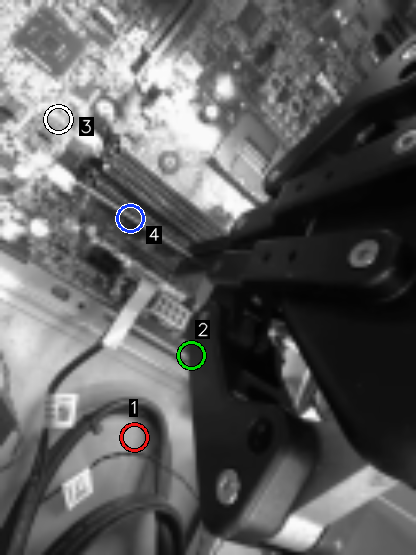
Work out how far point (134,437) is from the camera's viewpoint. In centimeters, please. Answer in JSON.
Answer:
{"value_cm": 18.7}
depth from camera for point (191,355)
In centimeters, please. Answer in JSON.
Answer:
{"value_cm": 10.7}
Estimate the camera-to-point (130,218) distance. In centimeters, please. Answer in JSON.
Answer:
{"value_cm": 16.3}
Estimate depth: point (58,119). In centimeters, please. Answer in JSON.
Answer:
{"value_cm": 15.5}
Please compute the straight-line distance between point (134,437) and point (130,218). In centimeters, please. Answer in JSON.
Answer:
{"value_cm": 11.9}
